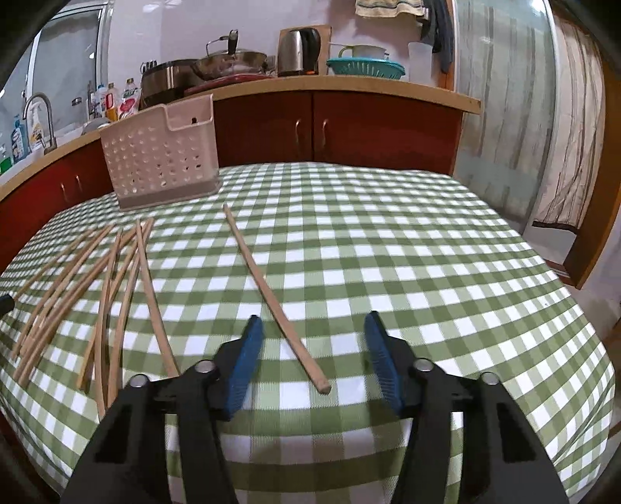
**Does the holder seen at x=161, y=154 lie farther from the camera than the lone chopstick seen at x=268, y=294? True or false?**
true

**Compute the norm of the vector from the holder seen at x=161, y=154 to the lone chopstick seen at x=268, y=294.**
approx. 26.4 centimetres

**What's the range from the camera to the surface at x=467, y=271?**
approx. 18.1 centimetres

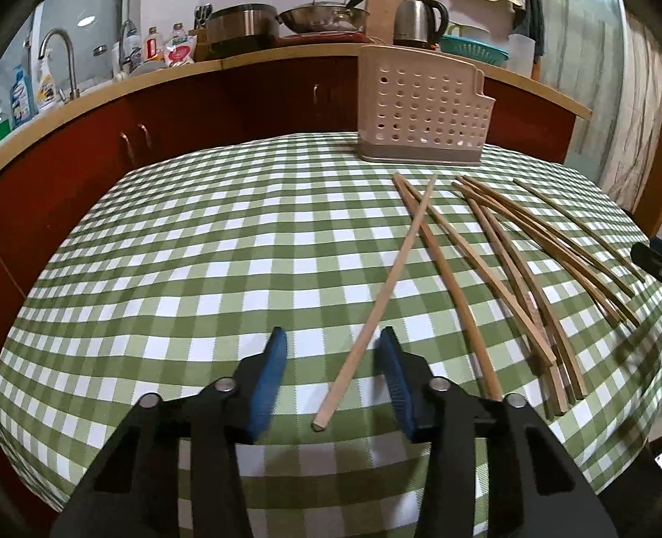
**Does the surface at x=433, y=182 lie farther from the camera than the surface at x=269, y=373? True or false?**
true

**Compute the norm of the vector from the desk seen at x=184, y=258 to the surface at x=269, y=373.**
approx. 13.2 centimetres

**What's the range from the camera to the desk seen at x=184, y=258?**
approx. 17.8 centimetres

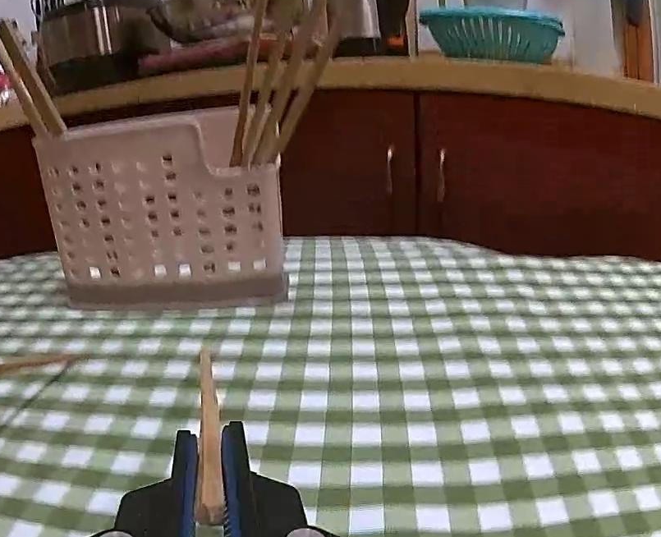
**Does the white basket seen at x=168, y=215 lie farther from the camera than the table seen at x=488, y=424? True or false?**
true

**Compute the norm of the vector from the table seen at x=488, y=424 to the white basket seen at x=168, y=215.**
approx. 25.9 centimetres

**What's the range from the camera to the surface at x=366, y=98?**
approx. 68.0 centimetres

